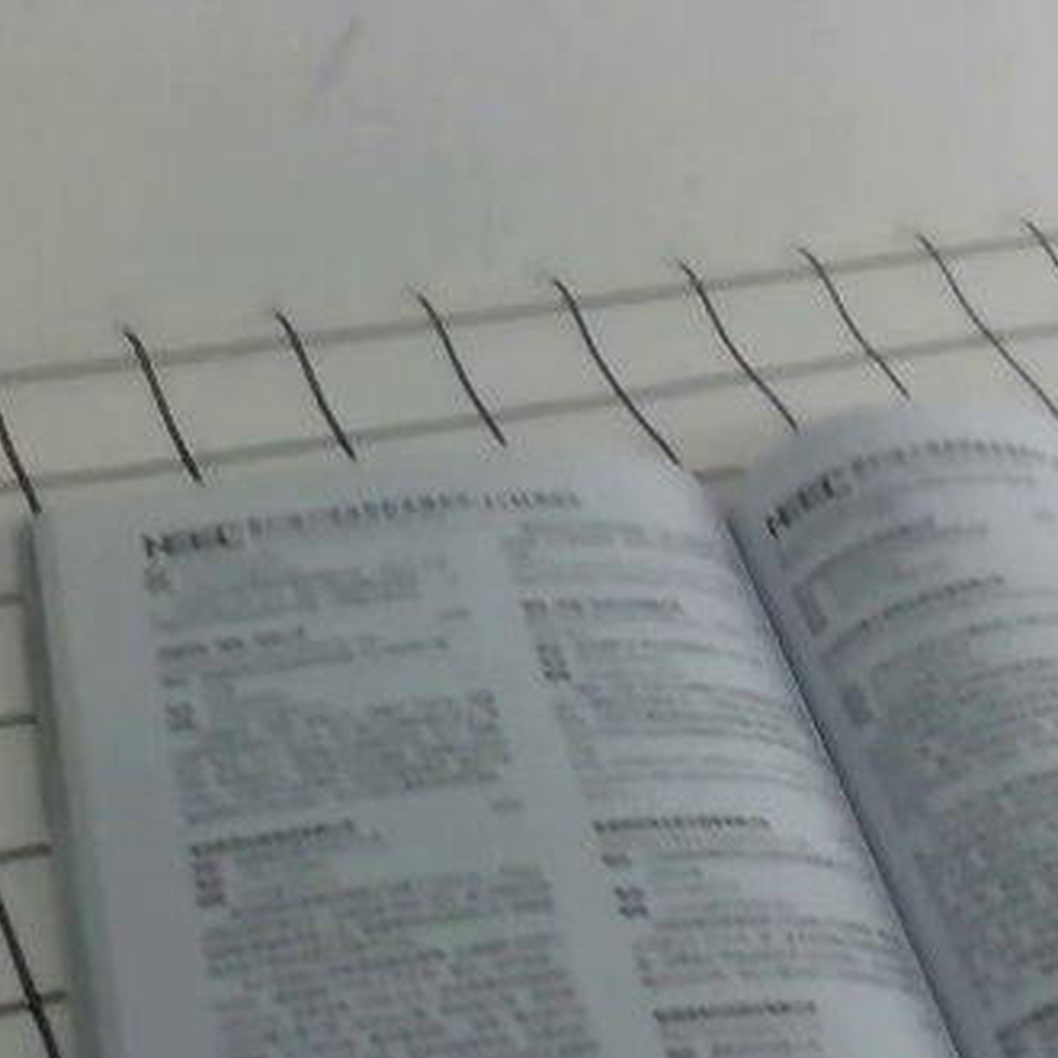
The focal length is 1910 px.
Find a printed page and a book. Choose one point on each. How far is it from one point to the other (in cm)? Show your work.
Printed page: pixel (524, 1056), depth ≈ 44.2 cm
Book: pixel (594, 851), depth ≈ 48.3 cm
Offset across the image ≈ 5.1 cm
Depth offset = 48.3 − 44.2 = 4.1 cm
Total distance = √(offset across the image² + depth offset²) = √(5.1² + 4.1²) = 6.5 cm
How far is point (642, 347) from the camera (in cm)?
61.9
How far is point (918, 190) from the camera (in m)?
0.695
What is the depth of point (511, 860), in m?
0.477
